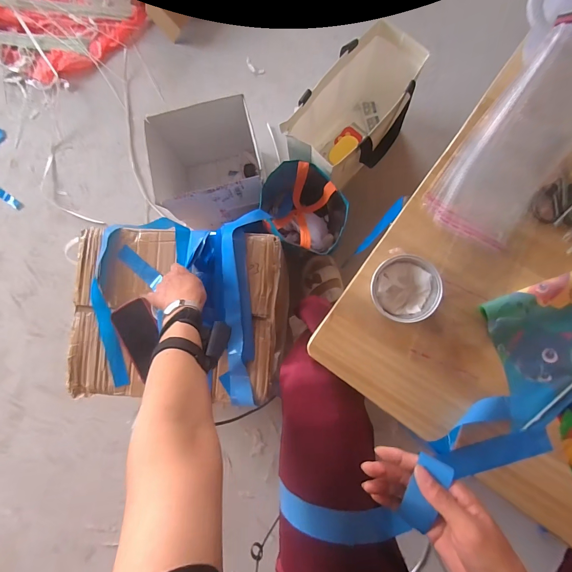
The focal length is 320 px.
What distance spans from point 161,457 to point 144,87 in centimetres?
121.9

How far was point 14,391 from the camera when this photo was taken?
105.5 cm

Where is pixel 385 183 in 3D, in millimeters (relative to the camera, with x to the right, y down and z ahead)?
(298, -306, 962)

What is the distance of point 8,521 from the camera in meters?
1.013

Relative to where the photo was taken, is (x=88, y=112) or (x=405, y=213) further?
(x=88, y=112)

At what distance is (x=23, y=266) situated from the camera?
3.551ft

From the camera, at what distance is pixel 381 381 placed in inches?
16.40

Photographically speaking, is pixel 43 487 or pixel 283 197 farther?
pixel 43 487

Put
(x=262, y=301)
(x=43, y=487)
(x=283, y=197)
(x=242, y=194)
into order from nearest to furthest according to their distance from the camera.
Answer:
(x=262, y=301), (x=242, y=194), (x=283, y=197), (x=43, y=487)

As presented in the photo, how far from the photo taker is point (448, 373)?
1.364 feet

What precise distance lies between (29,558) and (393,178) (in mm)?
1643

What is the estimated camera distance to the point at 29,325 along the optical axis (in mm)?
1063

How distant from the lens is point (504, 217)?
0.421 metres

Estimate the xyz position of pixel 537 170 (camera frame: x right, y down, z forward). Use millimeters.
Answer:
(326, -149, 415)

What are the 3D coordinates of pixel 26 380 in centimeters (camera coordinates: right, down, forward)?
(-85.7, 31.4, 106.1)

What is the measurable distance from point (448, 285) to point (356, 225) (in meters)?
0.634

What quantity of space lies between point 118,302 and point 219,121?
604 mm

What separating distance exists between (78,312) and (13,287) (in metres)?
0.602

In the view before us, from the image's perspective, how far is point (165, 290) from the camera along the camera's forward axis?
55.5cm

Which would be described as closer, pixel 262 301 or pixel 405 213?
pixel 405 213

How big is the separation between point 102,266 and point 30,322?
1.987 ft

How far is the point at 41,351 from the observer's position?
42.40 inches

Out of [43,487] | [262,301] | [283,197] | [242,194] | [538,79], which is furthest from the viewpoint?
[43,487]
